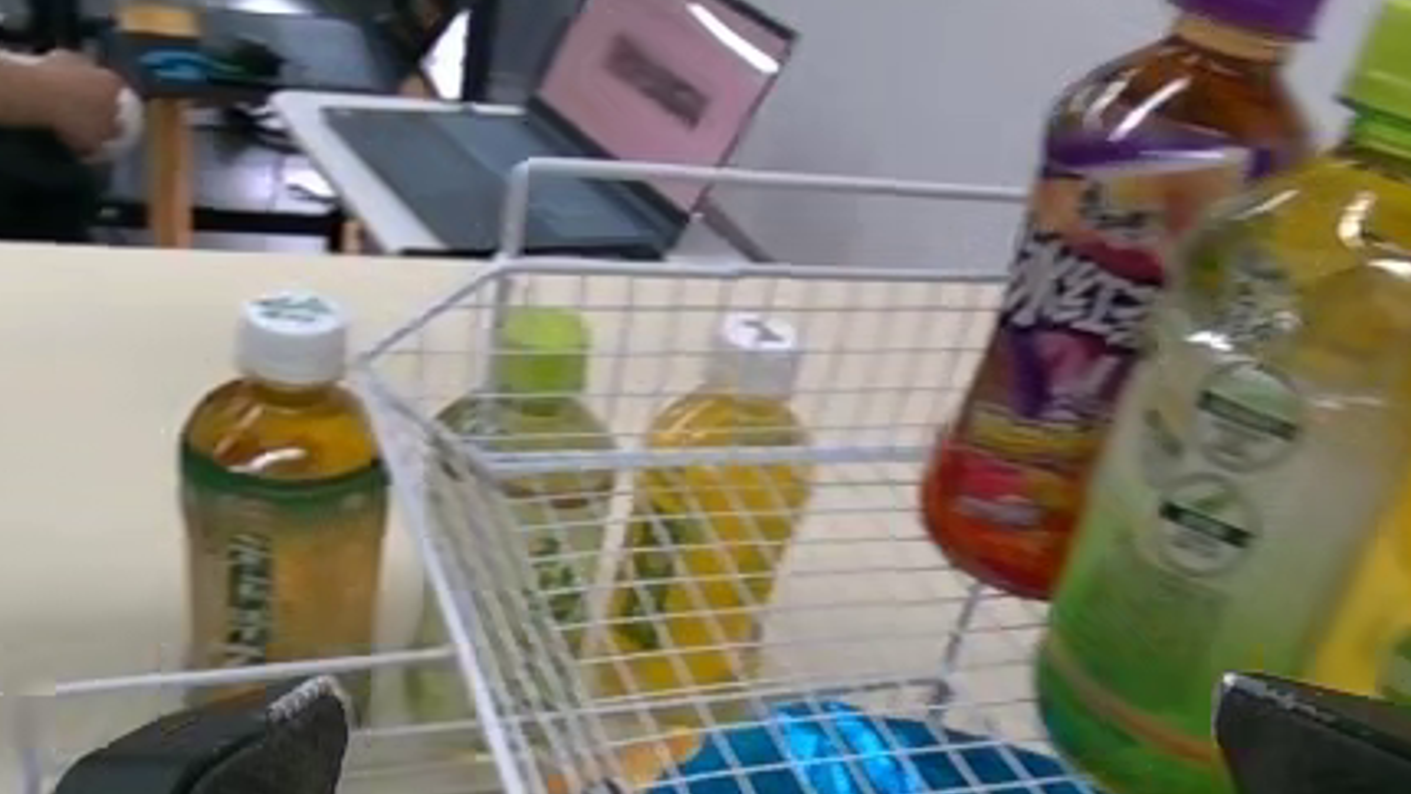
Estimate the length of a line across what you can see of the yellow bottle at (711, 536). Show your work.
True span ~ 12.6 cm
Edges: (674, 694), (763, 321)
Span in the image = sqrt((763 - 674)**2 + (694 - 321)**2) = 383 px
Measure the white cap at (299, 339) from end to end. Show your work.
True span ~ 2.9 cm
Edges: (237, 339), (346, 339)
Span in the image = 346 - 237 = 109 px
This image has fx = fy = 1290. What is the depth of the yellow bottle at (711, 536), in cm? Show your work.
Depth = focal length * true span / span in the image = 1290 * 12.6 / 383 = 42.4 cm
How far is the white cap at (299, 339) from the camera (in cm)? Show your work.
Depth = focal length * true span / span in the image = 1290 * 2.9 / 109 = 34.3 cm
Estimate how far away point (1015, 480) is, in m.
0.296
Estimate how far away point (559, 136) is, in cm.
125.7
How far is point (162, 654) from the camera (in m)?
0.441
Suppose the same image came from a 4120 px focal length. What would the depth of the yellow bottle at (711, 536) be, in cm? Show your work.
Depth = focal length * true span / span in the image = 4120 * 12.6 / 383 = 135.5 cm
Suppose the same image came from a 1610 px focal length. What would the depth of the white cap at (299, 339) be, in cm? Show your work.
Depth = focal length * true span / span in the image = 1610 * 2.9 / 109 = 42.8 cm
